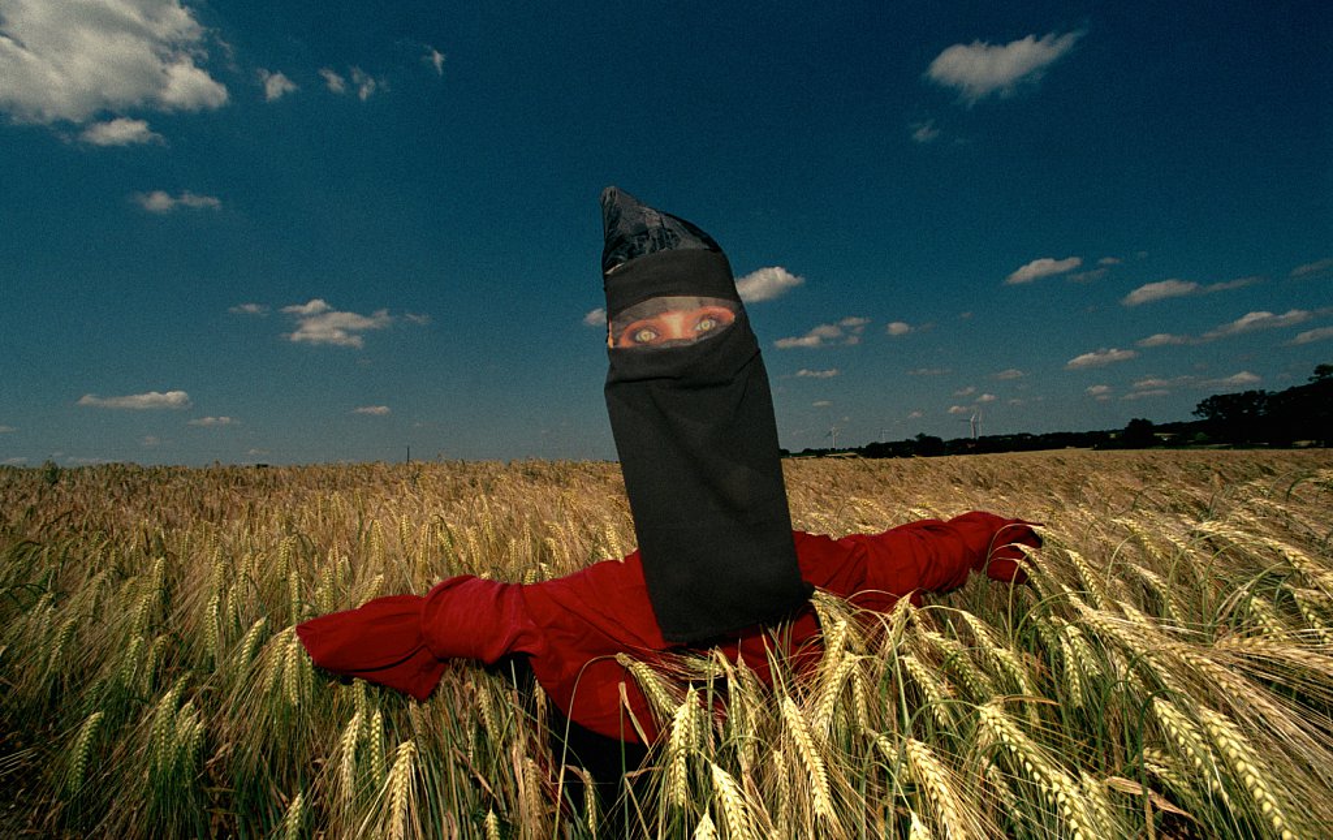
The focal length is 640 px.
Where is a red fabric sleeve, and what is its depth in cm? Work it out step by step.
Location: (917, 556)
Opposite edges: (801, 572), (1039, 541)
Size in the image = √((1039 - 801)² + (572 - 541)²) = 240 px
True size ≈ 53.7 cm
Depth = focal length × true size / size in the image = 640 × 53.7 / 240 = 143.2 cm
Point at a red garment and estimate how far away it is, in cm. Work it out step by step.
Location: (626, 619)
Opposite edges: (318, 662), (1038, 545)
Size in the image = √((1038 - 318)² + (662 - 545)²) = 729 px
True size ≈ 141.5 cm
Depth = focal length × true size / size in the image = 640 × 141.5 / 729 = 124.2 cm
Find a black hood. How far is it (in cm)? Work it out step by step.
Location: (693, 427)
Opposite edges: (629, 194), (733, 627)
Size in the image = √((733 - 629)² + (627 - 194)²) = 445 px
True size ≈ 87.8 cm
Depth = focal length × true size / size in the image = 640 × 87.8 / 445 = 126.3 cm
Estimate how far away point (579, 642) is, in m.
1.240
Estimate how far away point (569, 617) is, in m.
1.242
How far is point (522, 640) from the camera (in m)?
1.182
